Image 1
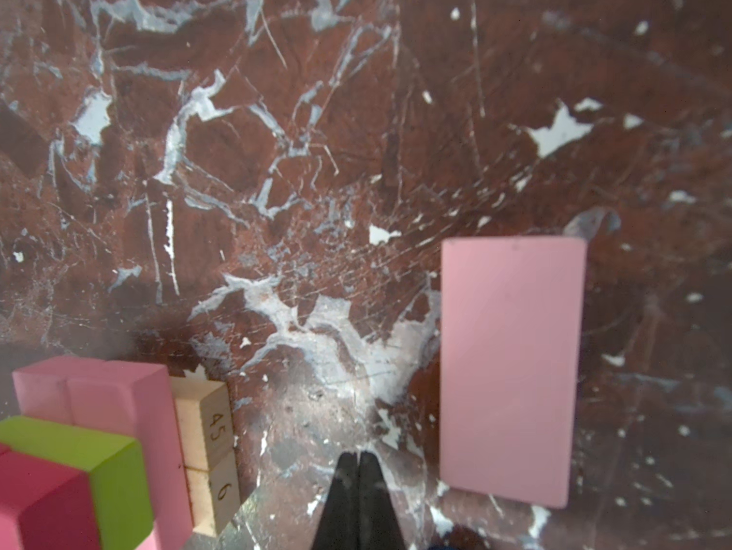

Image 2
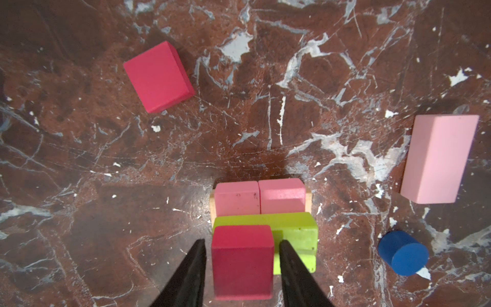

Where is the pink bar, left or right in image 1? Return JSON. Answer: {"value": "right"}
